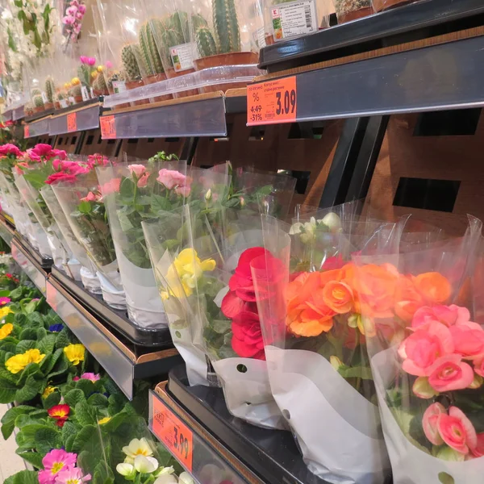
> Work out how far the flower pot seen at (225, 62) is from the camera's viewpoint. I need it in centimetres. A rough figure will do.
127 centimetres
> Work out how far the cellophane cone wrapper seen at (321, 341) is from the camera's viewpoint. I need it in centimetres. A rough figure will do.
84 centimetres
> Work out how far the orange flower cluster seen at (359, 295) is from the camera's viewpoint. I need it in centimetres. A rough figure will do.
81 centimetres
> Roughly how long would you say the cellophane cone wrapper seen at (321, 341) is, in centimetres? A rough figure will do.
30 centimetres
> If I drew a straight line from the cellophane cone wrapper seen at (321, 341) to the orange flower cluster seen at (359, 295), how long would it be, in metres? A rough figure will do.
0.07 metres
